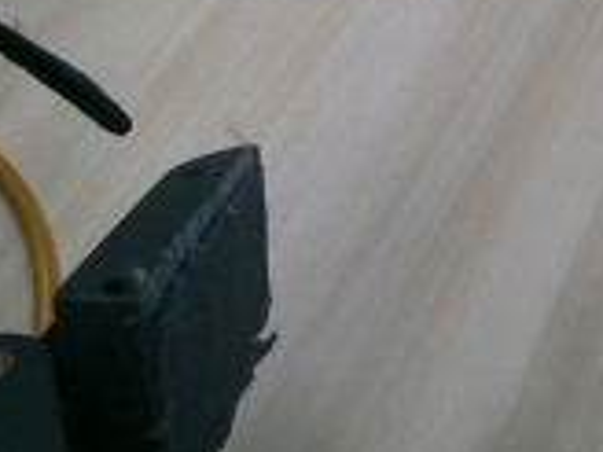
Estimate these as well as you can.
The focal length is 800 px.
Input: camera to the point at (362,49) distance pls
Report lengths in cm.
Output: 21.3 centimetres
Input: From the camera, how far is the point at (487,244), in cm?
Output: 17.7 centimetres
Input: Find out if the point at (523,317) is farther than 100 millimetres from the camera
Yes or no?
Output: yes
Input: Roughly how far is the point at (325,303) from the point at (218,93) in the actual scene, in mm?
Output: 68 millimetres
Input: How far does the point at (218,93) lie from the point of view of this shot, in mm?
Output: 213 millimetres
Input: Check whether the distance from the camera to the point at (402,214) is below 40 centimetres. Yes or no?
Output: yes
